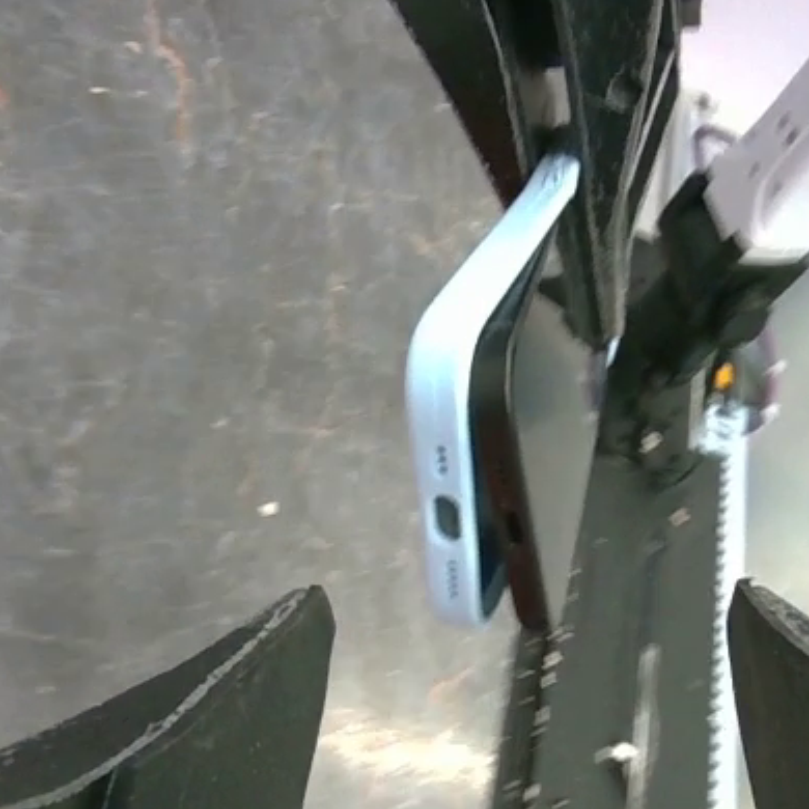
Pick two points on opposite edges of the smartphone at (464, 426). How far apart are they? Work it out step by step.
Real size: about 8.5 cm
Opposite edges: (433, 608), (501, 218)
Size in the image = sqrt((501 - 433)^2 + (608 - 218)^2) = 396 px
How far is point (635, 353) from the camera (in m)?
0.612
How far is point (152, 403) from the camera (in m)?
0.475
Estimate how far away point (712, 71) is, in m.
0.791
